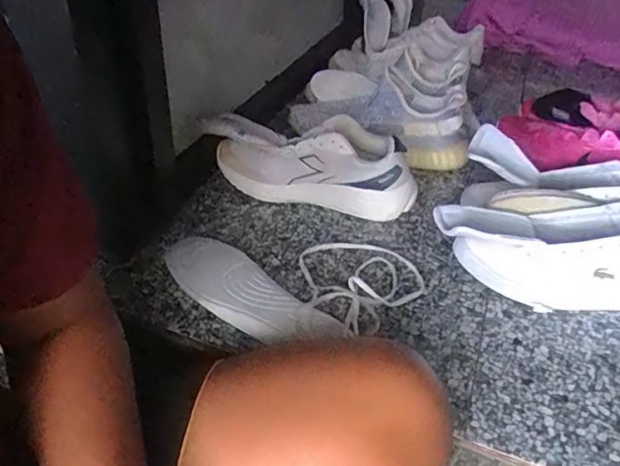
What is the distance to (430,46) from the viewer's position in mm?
1060

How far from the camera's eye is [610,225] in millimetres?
651

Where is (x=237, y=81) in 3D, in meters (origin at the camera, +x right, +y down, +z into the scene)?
(-0.179, -0.374, 1.295)

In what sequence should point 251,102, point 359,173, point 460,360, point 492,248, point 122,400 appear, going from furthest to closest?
point 251,102, point 359,173, point 492,248, point 460,360, point 122,400

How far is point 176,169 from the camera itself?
26.57 inches

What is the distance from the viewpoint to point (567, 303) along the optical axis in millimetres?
631

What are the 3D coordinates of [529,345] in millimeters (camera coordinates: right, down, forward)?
(241, 123, 575)

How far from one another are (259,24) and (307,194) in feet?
2.434

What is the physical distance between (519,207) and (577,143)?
23.9 centimetres

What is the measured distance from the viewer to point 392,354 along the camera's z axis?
17.00 inches

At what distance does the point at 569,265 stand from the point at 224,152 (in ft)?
1.544

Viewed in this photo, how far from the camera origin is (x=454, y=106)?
0.819 meters

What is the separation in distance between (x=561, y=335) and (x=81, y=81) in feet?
1.881

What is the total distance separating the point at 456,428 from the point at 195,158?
0.490 m

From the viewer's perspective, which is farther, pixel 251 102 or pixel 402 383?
pixel 251 102

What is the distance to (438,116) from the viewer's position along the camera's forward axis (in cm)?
83.5

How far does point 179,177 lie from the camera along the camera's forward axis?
0.704m

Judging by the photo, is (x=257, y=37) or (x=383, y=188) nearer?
(x=383, y=188)

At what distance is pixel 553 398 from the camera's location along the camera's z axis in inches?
20.59

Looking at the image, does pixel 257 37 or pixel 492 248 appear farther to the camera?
pixel 257 37

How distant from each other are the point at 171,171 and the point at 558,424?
51.6 cm

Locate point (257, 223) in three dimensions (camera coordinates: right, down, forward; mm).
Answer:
(-72, -13, 719)

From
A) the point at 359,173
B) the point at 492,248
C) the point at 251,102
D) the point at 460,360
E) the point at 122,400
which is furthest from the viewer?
the point at 251,102
